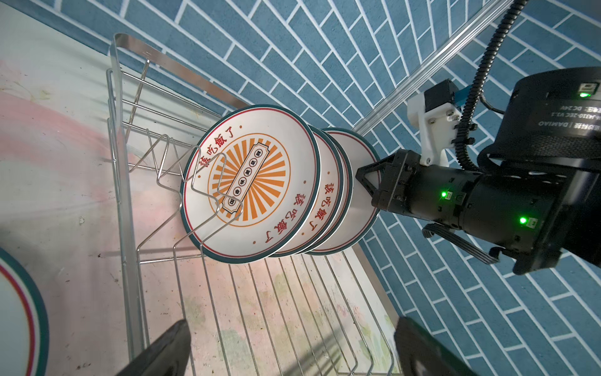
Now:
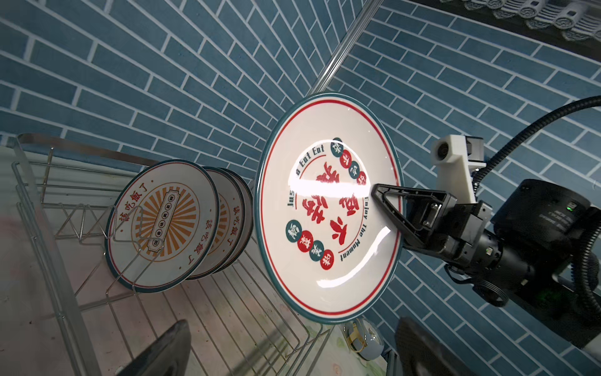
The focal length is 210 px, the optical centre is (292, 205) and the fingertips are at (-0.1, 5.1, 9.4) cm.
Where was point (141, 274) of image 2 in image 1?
[212, 235]
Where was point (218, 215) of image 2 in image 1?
[315, 191]
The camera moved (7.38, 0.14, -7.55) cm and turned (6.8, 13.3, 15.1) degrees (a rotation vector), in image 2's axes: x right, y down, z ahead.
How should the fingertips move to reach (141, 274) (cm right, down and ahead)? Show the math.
Match in image 1: (212, 235)
Lens distortion: small, but non-square pixels can throw off triangulation
Depth by eye: about 27.4 cm
Right of the camera: about -19.6 cm
Down from the camera: about 8.3 cm
From the fingertips = (right, down, depth) - fingertips = (-19.6, 8.3, 27.4) - (-0.1, 5.1, 9.4) = (-19.5, 3.2, 18.0) cm
If I closed now, would that point be between the fingertips? no
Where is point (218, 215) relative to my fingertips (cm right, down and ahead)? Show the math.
Match in image 1: (315, 191)
Lens distortion: small
Corrected for the turn = (315, 191) rotated by (-6.8, -13.3, -15.1) degrees = (265, 217)
Disparity in x = 265 - 218 = 47 px
Pixels from centre = 265 - 292 = -27 px
Depth = (focal length * move right - pixels from centre * move ahead) / disparity = (210 * 7.38 - (-27) * (-7.55)) / 47 = (1549.8 - 203.85) / 47 = 1345.95 / 47 = 28.6 cm
Right of the camera: about -10.1 cm
Down from the camera: about 1.2 cm
From the fingertips = (right, down, depth) - fingertips = (-10.1, 1.2, 28.6) - (-0.1, 5.1, 9.4) = (-10.0, -3.9, 19.2) cm
If I closed now, would that point be between the fingertips? no
